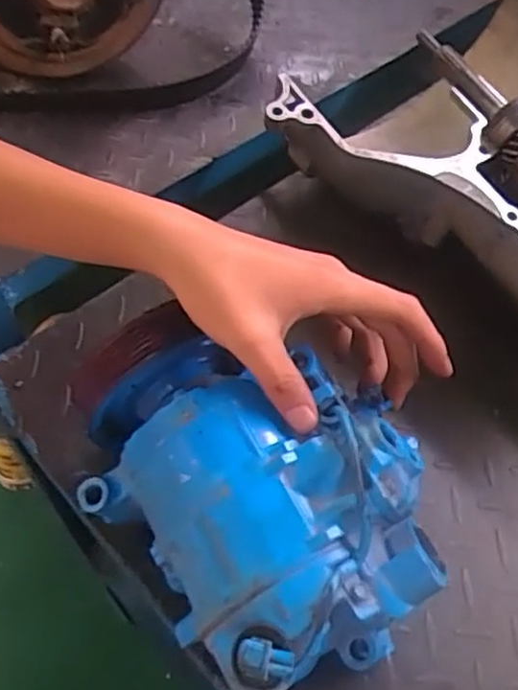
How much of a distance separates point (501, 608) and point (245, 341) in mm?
248

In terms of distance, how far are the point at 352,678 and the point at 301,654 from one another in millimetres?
106

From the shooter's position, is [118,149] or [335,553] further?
[118,149]

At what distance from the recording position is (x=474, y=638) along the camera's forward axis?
439 mm

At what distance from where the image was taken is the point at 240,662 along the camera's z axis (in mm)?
340

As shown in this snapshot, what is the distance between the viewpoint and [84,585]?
115.5 centimetres

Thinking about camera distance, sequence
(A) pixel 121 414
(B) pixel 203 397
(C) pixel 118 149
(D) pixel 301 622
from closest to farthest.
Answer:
(D) pixel 301 622 → (B) pixel 203 397 → (A) pixel 121 414 → (C) pixel 118 149

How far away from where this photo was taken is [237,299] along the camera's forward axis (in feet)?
1.215

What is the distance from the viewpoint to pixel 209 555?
0.357 m

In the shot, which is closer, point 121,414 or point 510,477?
point 121,414

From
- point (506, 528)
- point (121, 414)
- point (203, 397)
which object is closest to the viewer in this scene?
point (203, 397)

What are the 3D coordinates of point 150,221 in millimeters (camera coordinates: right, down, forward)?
(-59, -67, 382)

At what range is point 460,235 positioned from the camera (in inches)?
21.20

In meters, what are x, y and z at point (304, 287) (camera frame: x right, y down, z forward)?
(0.024, -0.031, 0.372)

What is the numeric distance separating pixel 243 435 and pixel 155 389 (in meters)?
0.076

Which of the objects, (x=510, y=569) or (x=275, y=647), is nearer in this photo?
(x=275, y=647)

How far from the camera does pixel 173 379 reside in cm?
42.1

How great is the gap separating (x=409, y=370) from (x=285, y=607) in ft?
0.491

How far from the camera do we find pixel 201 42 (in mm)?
765

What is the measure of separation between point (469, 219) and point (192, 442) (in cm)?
27.8

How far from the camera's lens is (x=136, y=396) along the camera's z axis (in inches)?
16.44

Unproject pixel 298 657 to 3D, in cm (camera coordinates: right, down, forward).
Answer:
(1.9, 14.5, 33.4)

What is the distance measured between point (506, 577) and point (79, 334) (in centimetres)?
34.6
